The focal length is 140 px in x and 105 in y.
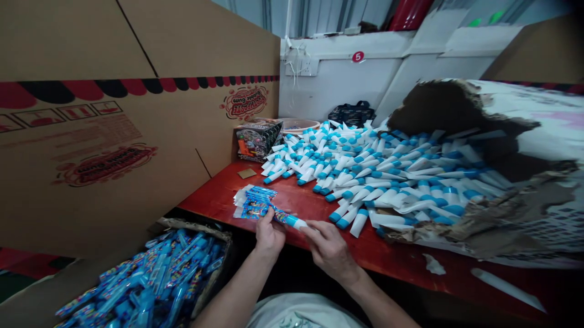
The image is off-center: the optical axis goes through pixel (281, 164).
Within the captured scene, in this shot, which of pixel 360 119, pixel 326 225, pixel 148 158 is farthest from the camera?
pixel 360 119

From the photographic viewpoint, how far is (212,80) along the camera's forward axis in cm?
43.0

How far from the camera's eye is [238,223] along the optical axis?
0.423m

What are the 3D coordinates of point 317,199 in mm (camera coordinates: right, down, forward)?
(125, 161, 502)

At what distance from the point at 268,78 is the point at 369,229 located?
3.081 feet

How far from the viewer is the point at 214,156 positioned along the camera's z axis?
1.821 feet

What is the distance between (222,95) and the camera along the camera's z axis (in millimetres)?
483

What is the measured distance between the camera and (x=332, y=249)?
0.254 meters

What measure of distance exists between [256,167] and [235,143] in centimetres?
17.1

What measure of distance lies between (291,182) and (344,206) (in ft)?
0.698

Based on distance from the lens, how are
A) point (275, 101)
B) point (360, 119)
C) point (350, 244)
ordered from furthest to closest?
point (275, 101), point (360, 119), point (350, 244)

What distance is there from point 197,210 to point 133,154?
273 mm

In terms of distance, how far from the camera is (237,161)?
70.1 centimetres

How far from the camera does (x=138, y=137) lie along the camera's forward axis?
0.305 m

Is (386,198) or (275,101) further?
(275,101)

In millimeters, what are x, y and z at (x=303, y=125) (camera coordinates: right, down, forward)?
(142, -350, 957)

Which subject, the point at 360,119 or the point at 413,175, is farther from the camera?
the point at 360,119

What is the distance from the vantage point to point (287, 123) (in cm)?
93.6

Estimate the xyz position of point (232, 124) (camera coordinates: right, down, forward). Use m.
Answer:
(-0.203, -0.221, 0.590)

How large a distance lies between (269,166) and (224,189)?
0.714ft

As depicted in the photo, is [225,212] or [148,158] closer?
[148,158]

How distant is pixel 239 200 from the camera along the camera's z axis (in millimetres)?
485

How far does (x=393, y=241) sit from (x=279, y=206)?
1.027 ft
